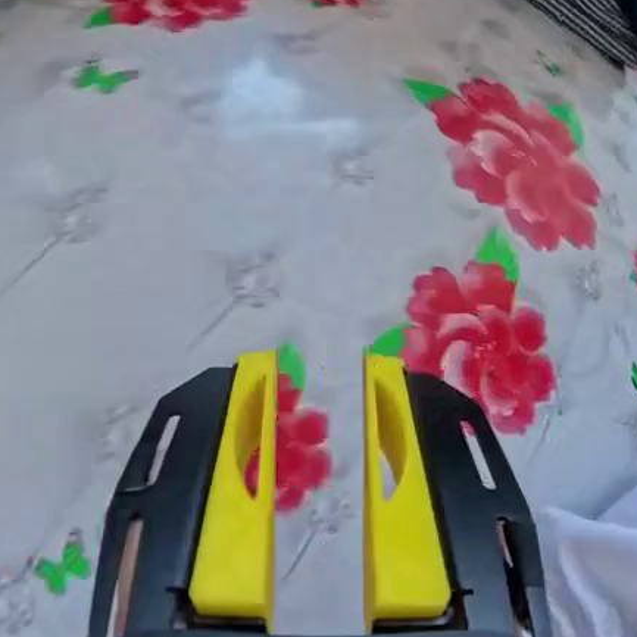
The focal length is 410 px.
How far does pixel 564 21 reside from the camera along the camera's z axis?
52.1 cm

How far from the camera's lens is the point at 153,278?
24.2 centimetres

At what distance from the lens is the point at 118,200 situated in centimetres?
25.1

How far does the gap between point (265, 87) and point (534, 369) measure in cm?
30.9

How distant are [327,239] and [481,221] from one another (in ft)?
0.450

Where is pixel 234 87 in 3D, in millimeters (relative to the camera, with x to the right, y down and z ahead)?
(-68, -185, 302)

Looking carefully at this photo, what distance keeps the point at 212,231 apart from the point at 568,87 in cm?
51.2

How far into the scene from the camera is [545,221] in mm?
344

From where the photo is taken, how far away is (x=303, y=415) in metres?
0.239

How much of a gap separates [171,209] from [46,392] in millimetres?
137

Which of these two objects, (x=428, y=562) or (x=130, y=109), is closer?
(x=428, y=562)

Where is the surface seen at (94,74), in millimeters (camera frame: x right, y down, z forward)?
(-181, -200, 277)

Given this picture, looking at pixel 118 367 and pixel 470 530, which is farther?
pixel 118 367

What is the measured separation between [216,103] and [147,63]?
0.251ft

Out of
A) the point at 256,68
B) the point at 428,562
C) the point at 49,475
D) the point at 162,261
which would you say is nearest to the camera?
the point at 428,562

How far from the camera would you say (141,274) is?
0.241 metres

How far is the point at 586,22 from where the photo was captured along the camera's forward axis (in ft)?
1.667

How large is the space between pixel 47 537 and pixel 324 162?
305 mm

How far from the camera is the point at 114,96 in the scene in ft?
0.901

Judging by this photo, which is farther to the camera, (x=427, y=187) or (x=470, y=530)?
(x=427, y=187)

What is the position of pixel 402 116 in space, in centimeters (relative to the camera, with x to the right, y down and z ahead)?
(7.1, -17.7, 33.6)

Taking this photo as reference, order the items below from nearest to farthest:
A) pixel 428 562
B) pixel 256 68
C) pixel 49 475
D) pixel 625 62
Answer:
pixel 428 562 < pixel 49 475 < pixel 256 68 < pixel 625 62

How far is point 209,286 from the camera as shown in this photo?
0.818 feet
